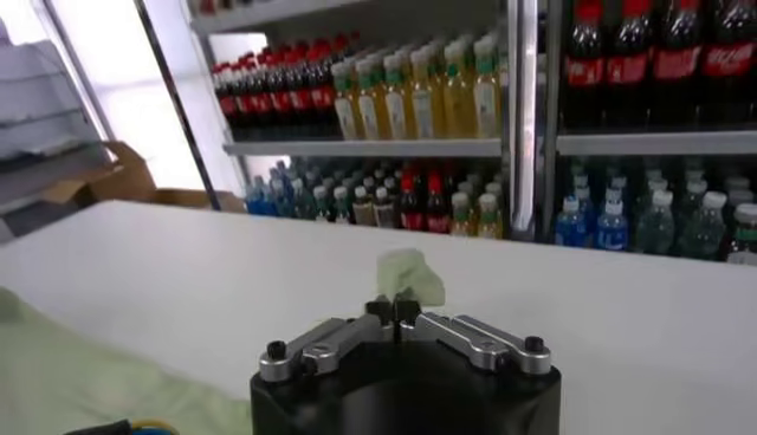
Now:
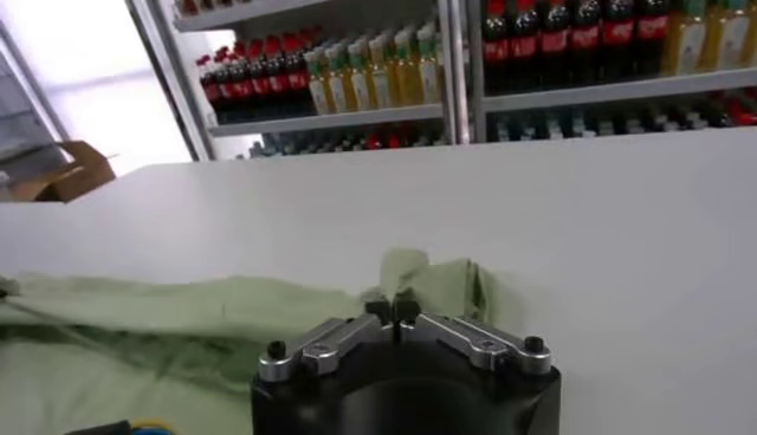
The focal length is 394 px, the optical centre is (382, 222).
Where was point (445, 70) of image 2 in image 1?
[508, 95]
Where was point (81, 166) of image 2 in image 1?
[121, 165]
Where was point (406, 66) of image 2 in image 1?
[457, 88]
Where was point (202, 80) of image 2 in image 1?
[218, 91]
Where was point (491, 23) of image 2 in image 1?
[580, 34]
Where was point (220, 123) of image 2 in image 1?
[236, 140]
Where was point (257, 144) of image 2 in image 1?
[279, 165]
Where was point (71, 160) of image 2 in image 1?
[114, 159]
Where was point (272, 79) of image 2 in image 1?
[292, 94]
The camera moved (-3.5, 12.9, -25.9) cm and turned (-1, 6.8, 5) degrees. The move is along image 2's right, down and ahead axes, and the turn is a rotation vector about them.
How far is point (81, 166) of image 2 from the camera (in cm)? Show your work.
Match in image 1: (121, 165)
Lens distortion: small
Corrected for the turn = (121, 165) rotated by (1, -6.8, -5) degrees = (42, 180)
Shift in x = 42 - 81 = -39 px
Pixels from centre = 42 - 382 = -340 px
Depth = (focal length * move right - pixels from centre * move ahead) / shift = (394 * (-3.5) - (-340) * (-25.9)) / (-39) = (-1379 - 8806) / (-39) = -10185 / (-39) = 261.2 cm
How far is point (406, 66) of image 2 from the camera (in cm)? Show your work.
Match in image 1: (457, 88)
Lens distortion: small
Corrected for the turn = (457, 88) rotated by (1, -6.8, -5) degrees = (398, 78)
Shift in y = 78 - 66 = 12 px
Pixels from centre = 78 - 222 = -144 px
Depth = (focal length * move down - pixels from centre * move ahead) / shift = (394 * 12.9 - (-144) * (-25.9)) / 12 = (5082.6 - 3729.6) / 12 = 1353 / 12 = 112.8 cm
